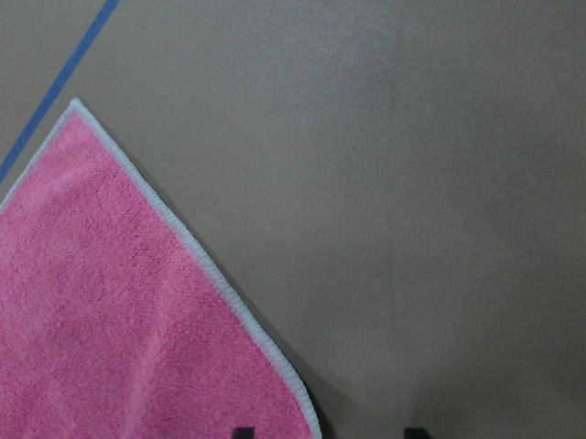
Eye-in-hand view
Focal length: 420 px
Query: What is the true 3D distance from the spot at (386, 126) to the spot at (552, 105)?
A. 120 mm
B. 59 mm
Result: B. 59 mm
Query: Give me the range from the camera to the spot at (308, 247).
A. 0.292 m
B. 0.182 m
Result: B. 0.182 m
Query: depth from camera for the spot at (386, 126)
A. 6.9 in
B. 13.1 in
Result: A. 6.9 in
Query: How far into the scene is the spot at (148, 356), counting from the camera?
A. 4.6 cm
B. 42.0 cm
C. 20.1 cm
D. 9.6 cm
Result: C. 20.1 cm
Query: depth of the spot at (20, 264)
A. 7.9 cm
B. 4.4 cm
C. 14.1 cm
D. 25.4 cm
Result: D. 25.4 cm
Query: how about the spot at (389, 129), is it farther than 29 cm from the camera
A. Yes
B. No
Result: B. No
